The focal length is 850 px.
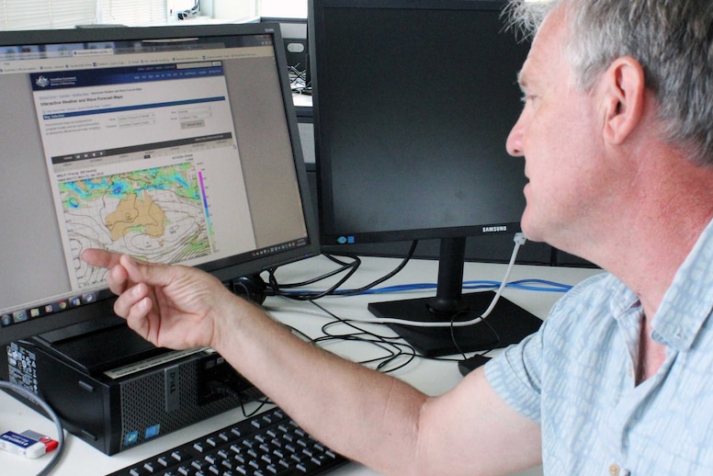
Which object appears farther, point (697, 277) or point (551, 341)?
point (551, 341)

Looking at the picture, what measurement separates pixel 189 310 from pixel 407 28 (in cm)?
60

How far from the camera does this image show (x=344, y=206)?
1419mm

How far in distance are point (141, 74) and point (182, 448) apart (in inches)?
19.8

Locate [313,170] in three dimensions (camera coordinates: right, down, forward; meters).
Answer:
(-0.09, -0.14, 1.77)

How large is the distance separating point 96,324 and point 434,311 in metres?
0.63

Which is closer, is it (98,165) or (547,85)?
(547,85)

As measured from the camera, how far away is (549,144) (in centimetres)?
93

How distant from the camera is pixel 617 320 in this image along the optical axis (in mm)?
962

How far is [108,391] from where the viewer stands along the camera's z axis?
1030mm

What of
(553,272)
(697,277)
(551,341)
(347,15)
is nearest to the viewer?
(697,277)

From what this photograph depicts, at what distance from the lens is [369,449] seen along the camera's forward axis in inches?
42.8

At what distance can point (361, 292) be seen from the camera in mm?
1658

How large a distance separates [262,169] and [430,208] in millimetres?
318

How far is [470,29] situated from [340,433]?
0.72 m

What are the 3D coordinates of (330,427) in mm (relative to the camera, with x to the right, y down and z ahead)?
(-34, 245, 1098)

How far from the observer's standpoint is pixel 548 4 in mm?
979

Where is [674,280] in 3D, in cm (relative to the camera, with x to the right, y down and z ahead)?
(31, 4, 83)

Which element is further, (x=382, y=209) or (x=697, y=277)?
(x=382, y=209)

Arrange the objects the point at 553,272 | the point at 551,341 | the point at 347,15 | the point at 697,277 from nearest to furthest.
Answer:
the point at 697,277 < the point at 551,341 < the point at 347,15 < the point at 553,272

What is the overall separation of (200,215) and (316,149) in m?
0.26

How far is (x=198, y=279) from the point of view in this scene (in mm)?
1113

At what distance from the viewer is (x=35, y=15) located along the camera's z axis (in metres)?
3.61
